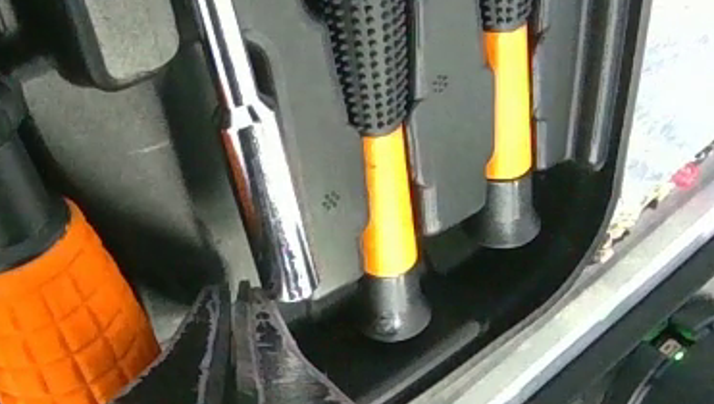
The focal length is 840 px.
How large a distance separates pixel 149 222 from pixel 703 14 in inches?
6.81

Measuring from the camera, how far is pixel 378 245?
0.152 m

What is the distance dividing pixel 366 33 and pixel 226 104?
0.025m

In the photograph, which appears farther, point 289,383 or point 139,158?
point 139,158

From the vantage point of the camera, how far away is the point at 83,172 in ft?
0.376

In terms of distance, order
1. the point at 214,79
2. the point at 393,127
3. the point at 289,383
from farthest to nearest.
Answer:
the point at 393,127 > the point at 214,79 > the point at 289,383

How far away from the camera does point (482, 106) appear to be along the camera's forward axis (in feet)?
0.510

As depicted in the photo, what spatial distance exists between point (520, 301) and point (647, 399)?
114mm

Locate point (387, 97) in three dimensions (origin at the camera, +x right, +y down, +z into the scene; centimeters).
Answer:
(0.4, -1.7, 13.6)

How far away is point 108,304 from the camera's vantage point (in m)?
0.112

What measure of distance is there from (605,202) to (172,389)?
11.6 cm

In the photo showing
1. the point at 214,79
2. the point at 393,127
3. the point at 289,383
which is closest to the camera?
the point at 289,383

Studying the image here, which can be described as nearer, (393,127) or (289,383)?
(289,383)

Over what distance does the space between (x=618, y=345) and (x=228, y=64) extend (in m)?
0.203

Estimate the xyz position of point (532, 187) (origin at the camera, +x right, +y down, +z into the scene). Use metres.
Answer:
(0.034, -0.003, 0.173)

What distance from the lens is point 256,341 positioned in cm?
11.1

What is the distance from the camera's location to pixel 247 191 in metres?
0.130

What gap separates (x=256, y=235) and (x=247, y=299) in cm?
1.1

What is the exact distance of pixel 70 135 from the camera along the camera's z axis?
0.365ft

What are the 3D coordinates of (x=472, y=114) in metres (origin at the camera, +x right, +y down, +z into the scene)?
(0.020, -0.016, 0.154)

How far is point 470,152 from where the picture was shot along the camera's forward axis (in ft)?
0.520

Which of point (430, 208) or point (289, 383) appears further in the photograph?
point (430, 208)

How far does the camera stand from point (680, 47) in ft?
0.774
